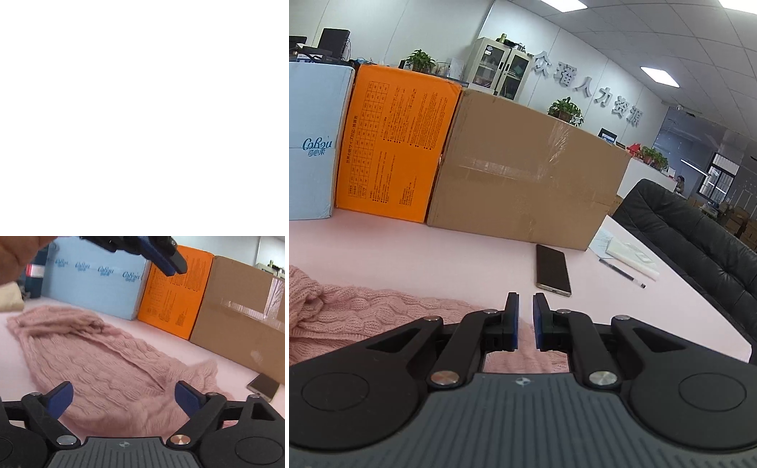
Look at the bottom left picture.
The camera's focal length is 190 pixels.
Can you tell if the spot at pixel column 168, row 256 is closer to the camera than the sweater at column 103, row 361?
yes
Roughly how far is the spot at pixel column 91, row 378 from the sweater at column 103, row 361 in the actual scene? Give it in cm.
6.1cm
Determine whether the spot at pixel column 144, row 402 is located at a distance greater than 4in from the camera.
yes
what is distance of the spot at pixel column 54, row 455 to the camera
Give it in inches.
2.0in
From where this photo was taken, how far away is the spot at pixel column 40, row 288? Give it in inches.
23.3in
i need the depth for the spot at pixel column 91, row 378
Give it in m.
0.251m
